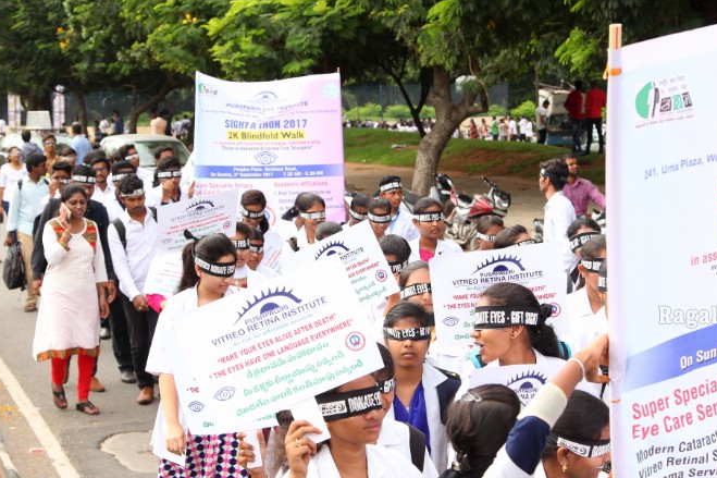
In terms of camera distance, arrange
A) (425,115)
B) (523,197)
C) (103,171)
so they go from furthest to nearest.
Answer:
(425,115), (523,197), (103,171)

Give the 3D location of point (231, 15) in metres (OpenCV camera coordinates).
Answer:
(-2.09, -3.66, 20.89)

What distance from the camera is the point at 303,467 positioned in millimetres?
3658

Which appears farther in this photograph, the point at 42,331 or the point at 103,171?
the point at 103,171

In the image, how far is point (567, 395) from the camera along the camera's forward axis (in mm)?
3686

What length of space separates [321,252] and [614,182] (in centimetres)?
433

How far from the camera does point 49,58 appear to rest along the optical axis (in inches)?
1748

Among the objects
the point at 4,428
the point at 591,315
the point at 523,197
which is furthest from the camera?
the point at 523,197

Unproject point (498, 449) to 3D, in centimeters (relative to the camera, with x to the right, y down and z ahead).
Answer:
(43, 64, 379)

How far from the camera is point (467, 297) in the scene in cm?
690

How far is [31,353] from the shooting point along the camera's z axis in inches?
504

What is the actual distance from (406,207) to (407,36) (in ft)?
21.2

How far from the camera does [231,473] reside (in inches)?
256

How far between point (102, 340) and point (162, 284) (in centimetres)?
551

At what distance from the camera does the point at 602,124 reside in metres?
32.2

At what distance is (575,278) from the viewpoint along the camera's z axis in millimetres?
9271

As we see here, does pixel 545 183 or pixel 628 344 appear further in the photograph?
pixel 545 183

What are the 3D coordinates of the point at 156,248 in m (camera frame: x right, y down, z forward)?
(-1.64, 0.08, 10.26)

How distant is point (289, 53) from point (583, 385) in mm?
16176

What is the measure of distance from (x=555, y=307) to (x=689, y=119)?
12.0ft

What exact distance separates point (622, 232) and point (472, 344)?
3.39 m

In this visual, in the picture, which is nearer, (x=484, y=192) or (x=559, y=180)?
(x=559, y=180)

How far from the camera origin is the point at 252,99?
39.1 ft
